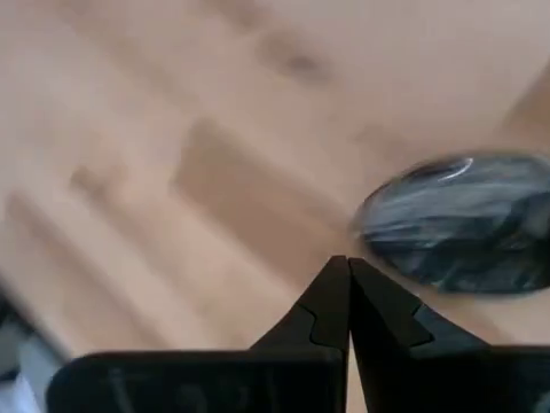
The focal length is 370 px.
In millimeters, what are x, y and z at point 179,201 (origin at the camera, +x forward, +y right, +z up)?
(184, -45, 3)

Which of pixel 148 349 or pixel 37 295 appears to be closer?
pixel 148 349

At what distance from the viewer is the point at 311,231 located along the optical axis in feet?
0.488

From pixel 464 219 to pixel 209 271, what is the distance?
4.81 inches

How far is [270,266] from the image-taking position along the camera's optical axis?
0.165 meters

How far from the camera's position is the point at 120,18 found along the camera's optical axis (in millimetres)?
170

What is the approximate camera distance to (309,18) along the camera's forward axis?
0.125 metres

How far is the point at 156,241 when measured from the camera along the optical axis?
0.201 meters

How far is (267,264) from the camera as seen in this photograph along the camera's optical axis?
0.166 metres

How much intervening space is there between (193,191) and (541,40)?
0.469 ft

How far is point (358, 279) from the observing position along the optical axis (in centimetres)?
8.6

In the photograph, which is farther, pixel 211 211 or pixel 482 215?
pixel 211 211

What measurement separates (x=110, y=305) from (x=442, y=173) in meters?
0.214

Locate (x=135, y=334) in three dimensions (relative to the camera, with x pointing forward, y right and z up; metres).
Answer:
(0.237, -0.084, -0.078)

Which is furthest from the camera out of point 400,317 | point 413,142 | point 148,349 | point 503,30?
point 148,349

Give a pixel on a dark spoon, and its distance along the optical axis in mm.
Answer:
[481,224], 108 mm

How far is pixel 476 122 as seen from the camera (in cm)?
10.6

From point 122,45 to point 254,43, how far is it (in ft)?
0.234
